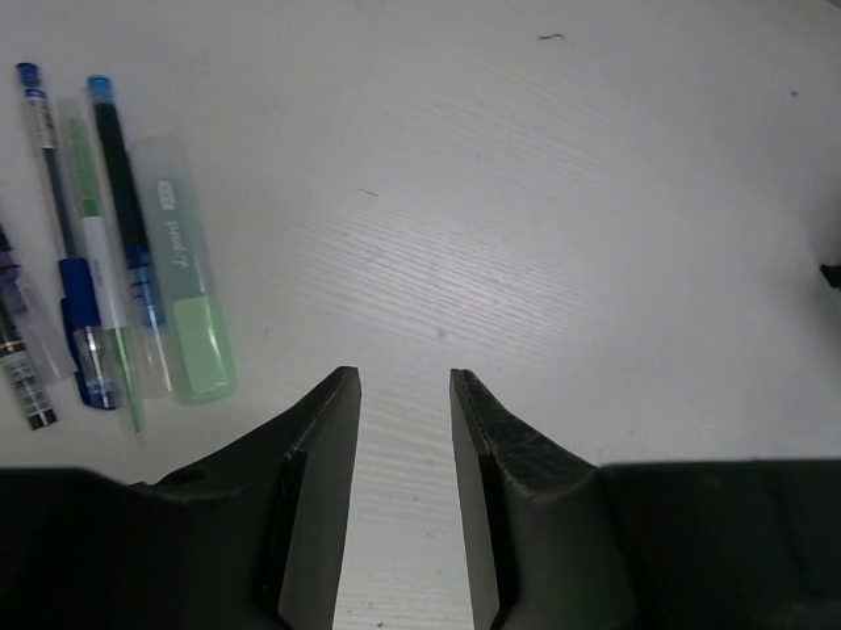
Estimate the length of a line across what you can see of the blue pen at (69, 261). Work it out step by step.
Actual size: about 14.9 cm
Edge pixels: (29, 63), (99, 407)
Apparent size = sqrt((99 - 29)^2 + (407 - 63)^2) = 351 px
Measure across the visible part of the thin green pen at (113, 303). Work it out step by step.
Actual size: about 14.7 cm
Edge pixels: (66, 100), (142, 426)
Apparent size = sqrt((142 - 66)^2 + (426 - 100)^2) = 335 px
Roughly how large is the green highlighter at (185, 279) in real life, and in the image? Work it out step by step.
Actual size: about 12.3 cm
Edge pixels: (158, 137), (209, 401)
Apparent size = sqrt((209 - 158)^2 + (401 - 137)^2) = 269 px
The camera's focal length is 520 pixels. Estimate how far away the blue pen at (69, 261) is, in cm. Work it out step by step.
Distance from the camera = focal length * actual size / apparent size = 520 * 14.9 / 351 = 22.1 cm
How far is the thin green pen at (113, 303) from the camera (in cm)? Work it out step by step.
Distance from the camera = focal length * actual size / apparent size = 520 * 14.7 / 335 = 22.8 cm
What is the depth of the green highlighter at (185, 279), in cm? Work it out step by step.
Distance from the camera = focal length * actual size / apparent size = 520 * 12.3 / 269 = 23.8 cm
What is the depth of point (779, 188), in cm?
36.1
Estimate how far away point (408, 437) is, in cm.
26.3
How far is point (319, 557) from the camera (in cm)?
9.6
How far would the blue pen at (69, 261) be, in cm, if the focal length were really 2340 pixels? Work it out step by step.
Distance from the camera = focal length * actual size / apparent size = 2340 * 14.9 / 351 = 99.3 cm
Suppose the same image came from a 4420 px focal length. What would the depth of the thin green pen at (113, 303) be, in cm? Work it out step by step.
Distance from the camera = focal length * actual size / apparent size = 4420 * 14.7 / 335 = 194.0 cm
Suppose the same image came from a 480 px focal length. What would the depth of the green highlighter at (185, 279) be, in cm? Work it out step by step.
Distance from the camera = focal length * actual size / apparent size = 480 * 12.3 / 269 = 21.9 cm
